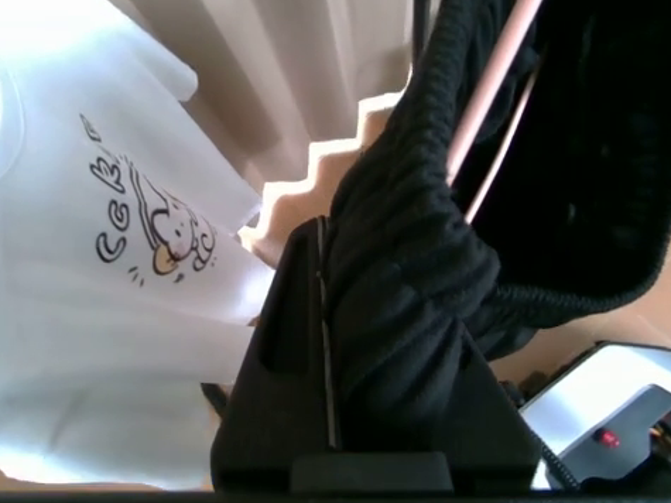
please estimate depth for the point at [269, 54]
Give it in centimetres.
90.1
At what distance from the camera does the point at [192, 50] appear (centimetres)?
74.1
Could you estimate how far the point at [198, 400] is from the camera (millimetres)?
433
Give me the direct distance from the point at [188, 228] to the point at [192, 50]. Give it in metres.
0.351
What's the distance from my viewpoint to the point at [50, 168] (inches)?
13.8
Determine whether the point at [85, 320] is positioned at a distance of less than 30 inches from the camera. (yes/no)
Yes.
